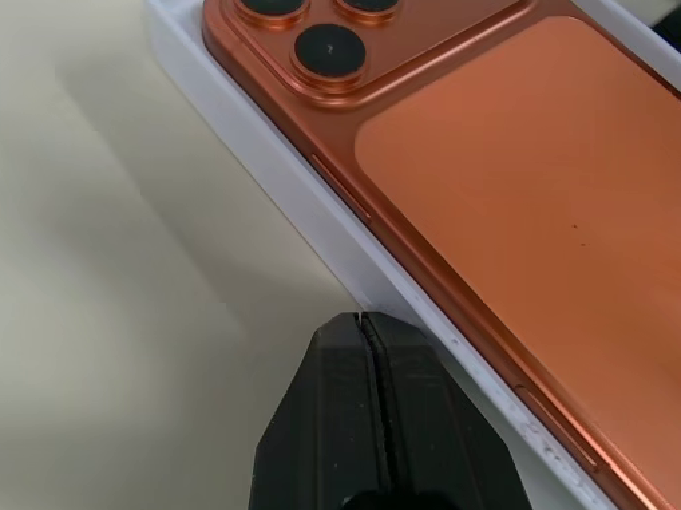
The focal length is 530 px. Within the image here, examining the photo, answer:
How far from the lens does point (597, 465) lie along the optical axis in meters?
0.078

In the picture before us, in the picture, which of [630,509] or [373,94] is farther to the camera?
[373,94]

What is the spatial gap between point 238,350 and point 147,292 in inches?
0.82

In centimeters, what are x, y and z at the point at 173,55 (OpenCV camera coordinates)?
(-3.5, -4.2, 11.2)

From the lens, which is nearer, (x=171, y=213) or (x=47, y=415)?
(x=47, y=415)

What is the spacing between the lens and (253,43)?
3.94 inches

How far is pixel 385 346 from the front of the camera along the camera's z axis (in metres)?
0.078

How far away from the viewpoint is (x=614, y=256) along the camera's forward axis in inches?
3.69

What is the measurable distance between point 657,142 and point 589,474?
6.7cm

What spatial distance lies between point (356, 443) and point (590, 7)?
115 mm

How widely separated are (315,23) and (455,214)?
0.047 m

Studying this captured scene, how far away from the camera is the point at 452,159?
9.7 cm

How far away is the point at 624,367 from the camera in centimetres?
8.4

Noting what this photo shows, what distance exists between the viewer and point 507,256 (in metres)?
0.089

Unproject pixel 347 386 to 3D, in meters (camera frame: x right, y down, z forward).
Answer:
(0.001, 0.017, 0.067)

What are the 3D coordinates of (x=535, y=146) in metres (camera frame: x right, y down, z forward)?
(0.036, -0.020, 0.101)

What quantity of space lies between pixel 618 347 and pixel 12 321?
0.104m

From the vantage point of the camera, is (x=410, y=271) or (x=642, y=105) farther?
(x=642, y=105)

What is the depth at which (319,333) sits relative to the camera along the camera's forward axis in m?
0.081

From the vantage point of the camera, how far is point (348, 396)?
0.065m
